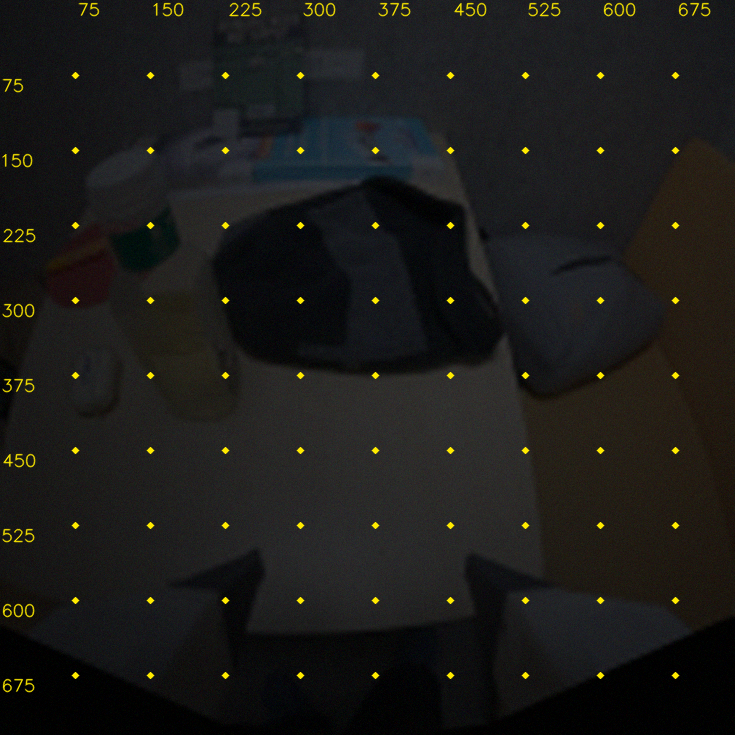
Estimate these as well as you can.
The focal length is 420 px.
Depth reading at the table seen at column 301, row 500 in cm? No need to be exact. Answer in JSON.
{"result_cm": 27}

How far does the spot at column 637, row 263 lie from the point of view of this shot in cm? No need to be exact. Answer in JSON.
{"result_cm": 83}

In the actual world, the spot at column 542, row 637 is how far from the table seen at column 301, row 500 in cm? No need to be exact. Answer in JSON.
{"result_cm": 22}

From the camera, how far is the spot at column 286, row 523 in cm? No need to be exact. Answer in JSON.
{"result_cm": 26}

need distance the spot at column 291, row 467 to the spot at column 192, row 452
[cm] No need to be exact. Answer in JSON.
{"result_cm": 8}

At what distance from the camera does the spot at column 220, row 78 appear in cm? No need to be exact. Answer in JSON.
{"result_cm": 47}

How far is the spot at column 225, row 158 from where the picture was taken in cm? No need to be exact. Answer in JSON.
{"result_cm": 50}

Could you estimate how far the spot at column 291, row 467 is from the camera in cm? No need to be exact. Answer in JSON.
{"result_cm": 28}

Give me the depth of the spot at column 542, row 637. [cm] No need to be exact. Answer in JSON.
{"result_cm": 7}

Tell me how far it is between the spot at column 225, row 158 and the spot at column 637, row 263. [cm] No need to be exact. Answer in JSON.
{"result_cm": 92}

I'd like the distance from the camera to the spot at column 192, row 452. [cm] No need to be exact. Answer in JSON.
{"result_cm": 28}

